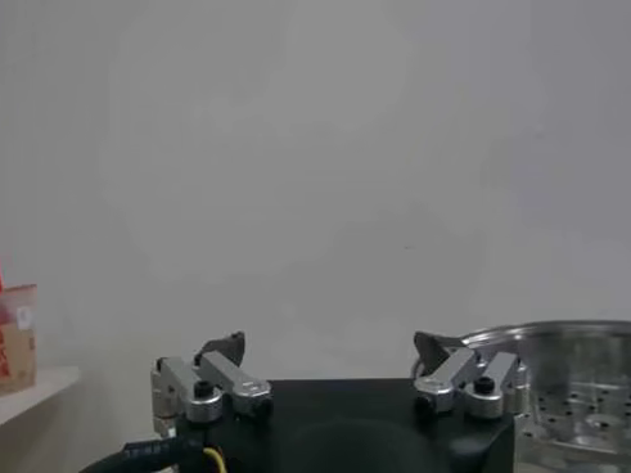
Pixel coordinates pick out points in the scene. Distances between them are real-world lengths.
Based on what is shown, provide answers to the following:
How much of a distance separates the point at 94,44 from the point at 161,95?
0.134 m

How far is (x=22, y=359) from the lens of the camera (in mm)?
554

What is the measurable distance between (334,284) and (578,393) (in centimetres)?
34.1

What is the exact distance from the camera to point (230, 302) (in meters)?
0.667

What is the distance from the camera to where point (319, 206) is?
0.656 metres

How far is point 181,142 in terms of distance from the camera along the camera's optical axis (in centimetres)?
65.9

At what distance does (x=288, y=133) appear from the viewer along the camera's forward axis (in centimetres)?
65.3

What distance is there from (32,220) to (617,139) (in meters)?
0.923

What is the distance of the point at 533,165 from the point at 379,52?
0.951 ft

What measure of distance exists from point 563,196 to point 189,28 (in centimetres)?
62.8

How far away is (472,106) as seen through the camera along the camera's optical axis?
2.105 feet

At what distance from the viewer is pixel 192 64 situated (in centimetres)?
65.2

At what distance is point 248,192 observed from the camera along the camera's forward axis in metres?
0.659

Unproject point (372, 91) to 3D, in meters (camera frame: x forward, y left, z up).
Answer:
(0.645, -0.086, 0.219)

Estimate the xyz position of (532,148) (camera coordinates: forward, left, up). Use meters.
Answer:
(0.642, -0.329, 0.133)

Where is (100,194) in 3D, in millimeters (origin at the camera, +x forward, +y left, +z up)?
(668, 344, 67)

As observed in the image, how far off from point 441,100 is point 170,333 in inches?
21.97

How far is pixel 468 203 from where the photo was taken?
0.649 metres
